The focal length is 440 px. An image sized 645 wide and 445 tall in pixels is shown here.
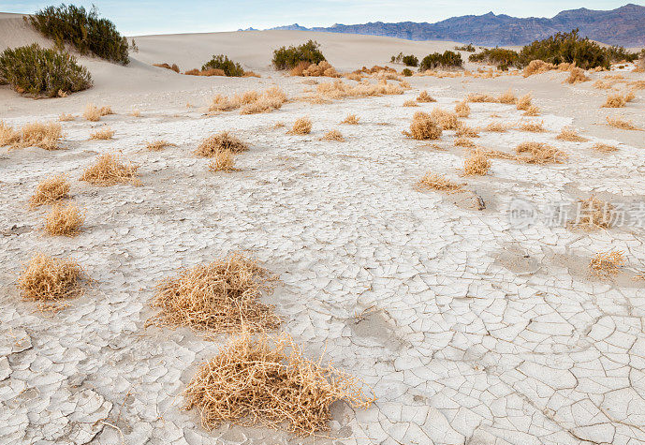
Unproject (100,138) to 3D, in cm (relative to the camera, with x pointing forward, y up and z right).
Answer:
(873, 165, -432)

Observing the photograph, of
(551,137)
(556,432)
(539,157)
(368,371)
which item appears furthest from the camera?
(551,137)

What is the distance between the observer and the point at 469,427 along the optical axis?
231 centimetres

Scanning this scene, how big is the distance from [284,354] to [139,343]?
105 centimetres

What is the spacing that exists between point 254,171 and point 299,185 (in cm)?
94

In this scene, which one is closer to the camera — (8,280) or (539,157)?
(8,280)

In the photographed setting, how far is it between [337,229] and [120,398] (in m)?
2.73

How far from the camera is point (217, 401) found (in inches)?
93.5

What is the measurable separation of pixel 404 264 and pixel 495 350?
1291 mm

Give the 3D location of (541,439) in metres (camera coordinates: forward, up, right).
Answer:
(2.22, -1.11, 1.12)

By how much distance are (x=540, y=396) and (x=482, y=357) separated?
1.39ft

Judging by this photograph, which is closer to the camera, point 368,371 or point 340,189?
point 368,371

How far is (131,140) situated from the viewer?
875 centimetres

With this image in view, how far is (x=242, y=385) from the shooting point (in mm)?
2446

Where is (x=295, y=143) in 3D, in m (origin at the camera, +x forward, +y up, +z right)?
(8.29, 1.49, -0.51)

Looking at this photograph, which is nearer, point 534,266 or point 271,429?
point 271,429

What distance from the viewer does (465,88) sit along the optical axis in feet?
55.9

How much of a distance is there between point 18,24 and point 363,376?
22958 mm

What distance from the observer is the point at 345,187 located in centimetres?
599

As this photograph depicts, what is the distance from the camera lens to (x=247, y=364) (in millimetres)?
2540

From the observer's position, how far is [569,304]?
3326 millimetres

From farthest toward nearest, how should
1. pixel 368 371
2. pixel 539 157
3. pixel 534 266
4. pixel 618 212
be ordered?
1. pixel 539 157
2. pixel 618 212
3. pixel 534 266
4. pixel 368 371

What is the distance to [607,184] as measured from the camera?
19.2ft
